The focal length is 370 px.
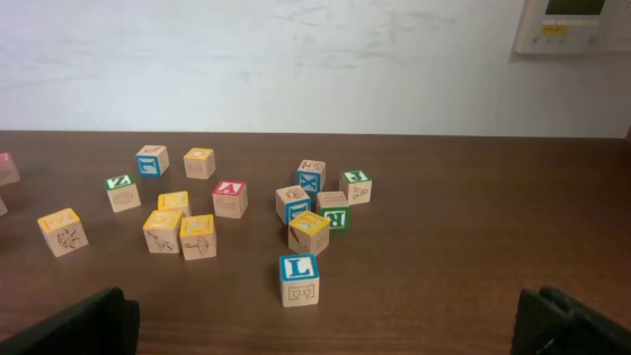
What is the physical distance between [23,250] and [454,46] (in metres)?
0.616

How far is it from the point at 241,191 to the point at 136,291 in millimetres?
146

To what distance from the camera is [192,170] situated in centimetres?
48.7

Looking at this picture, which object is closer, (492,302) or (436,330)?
(436,330)

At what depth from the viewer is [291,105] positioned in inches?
24.01

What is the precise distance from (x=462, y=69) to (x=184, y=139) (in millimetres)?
465

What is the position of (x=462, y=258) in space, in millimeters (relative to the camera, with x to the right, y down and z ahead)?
(146, 81, 367)

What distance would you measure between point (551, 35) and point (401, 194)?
358 millimetres

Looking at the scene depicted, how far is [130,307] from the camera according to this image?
3.33 inches

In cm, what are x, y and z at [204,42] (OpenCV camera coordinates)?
(-17.0, -20.8, 55.5)

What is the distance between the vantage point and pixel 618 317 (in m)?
0.310

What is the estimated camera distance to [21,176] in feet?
1.578

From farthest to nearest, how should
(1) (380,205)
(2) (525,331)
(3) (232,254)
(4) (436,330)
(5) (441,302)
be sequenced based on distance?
(1) (380,205)
(3) (232,254)
(5) (441,302)
(4) (436,330)
(2) (525,331)

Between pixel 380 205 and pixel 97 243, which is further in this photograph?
pixel 380 205

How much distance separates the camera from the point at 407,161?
1.799ft

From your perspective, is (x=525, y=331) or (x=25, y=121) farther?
(x=25, y=121)

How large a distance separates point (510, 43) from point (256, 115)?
0.420 m

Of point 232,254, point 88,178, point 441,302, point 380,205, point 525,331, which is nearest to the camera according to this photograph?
point 525,331

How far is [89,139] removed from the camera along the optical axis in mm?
592

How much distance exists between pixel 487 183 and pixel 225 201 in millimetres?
347

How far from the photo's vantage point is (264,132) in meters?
0.630

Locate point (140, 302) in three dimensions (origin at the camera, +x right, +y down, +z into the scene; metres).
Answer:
(-0.043, 0.031, 0.089)

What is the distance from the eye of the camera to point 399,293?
0.324 m
